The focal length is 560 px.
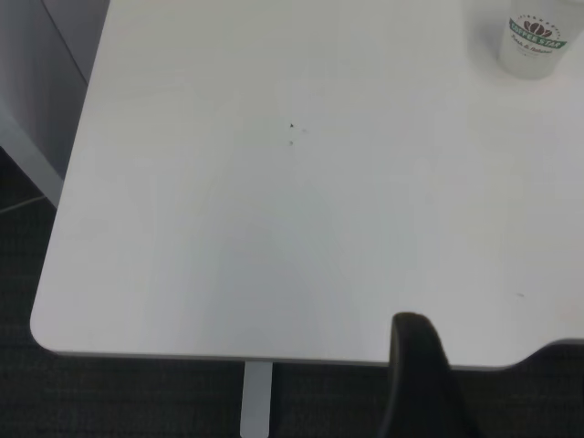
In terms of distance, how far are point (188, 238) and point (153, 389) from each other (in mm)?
1017

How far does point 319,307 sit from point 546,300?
190 mm

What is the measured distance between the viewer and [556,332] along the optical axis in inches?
18.16

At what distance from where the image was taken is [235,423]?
4.457 feet

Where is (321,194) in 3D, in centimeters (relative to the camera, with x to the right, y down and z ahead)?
(2.2, -2.9, 52.3)

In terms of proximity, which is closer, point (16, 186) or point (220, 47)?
point (220, 47)

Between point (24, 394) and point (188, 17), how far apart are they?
45.72 inches

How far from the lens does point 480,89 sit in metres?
0.575

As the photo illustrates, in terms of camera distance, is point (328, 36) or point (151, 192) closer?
point (151, 192)

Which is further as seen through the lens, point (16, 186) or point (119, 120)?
point (16, 186)

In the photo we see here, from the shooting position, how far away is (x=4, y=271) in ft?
5.122

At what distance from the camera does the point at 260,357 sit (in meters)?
0.460

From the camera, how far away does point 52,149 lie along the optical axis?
645 millimetres

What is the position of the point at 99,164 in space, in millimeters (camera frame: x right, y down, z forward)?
(-192, -59, 544)

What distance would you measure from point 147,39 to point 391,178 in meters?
0.314

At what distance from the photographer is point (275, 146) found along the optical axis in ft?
1.801

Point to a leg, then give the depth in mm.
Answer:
[258, 398], 1349 mm

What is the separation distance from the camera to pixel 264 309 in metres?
0.475
